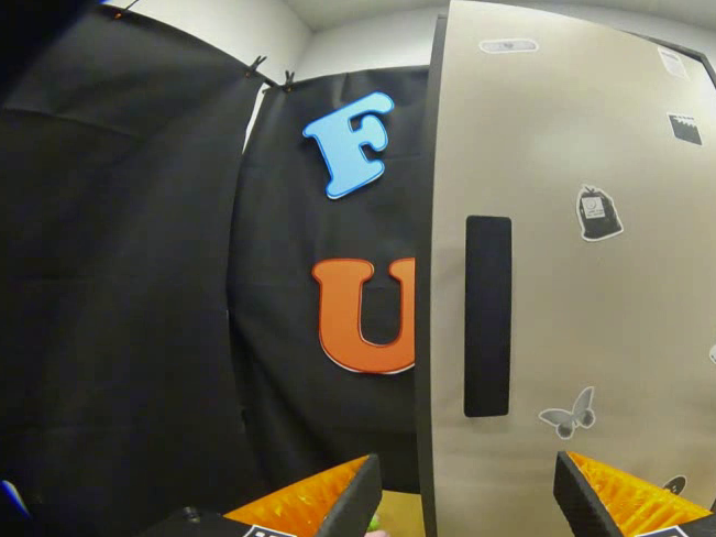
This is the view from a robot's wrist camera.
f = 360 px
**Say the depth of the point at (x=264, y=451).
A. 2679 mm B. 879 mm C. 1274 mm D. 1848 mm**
B

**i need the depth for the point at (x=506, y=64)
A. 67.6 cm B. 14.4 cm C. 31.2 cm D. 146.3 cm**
C

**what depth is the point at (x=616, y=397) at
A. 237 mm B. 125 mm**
A

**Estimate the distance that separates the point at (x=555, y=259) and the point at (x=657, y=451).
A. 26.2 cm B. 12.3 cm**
A

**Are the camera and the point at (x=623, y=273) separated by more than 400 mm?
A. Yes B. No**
B

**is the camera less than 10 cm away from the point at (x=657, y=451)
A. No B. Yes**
A

